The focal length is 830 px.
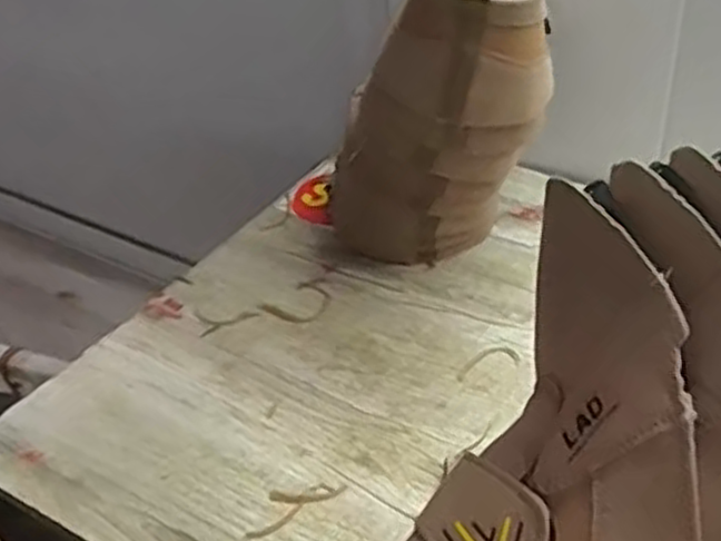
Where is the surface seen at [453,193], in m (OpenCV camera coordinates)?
(0.084, -0.070, 0.745)

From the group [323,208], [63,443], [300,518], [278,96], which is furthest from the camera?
[278,96]

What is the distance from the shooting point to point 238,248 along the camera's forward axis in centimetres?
88.0

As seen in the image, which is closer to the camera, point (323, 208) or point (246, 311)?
point (246, 311)

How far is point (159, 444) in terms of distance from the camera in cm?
67.1

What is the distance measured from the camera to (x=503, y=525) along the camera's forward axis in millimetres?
316

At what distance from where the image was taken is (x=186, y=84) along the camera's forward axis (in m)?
2.123

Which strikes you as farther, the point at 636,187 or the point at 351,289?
the point at 351,289

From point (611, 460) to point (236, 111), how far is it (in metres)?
1.908

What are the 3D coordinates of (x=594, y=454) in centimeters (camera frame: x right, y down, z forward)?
(9.0, 7.1, 31.2)

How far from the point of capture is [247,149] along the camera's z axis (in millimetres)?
2054

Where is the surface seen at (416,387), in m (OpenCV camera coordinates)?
(0.048, 0.099, 0.700)

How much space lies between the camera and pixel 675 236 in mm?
333

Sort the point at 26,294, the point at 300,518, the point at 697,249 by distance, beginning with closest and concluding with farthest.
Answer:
the point at 697,249 → the point at 300,518 → the point at 26,294

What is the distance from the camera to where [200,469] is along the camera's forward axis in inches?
25.49

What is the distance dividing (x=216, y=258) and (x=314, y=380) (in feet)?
0.686

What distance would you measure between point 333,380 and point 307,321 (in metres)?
0.080

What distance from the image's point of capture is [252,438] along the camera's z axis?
670 mm

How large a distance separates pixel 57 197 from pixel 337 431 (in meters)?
1.557

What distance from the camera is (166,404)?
27.92 inches

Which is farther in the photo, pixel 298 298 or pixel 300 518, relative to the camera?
pixel 298 298

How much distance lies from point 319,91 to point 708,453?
6.064 feet

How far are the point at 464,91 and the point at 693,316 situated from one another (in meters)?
0.369
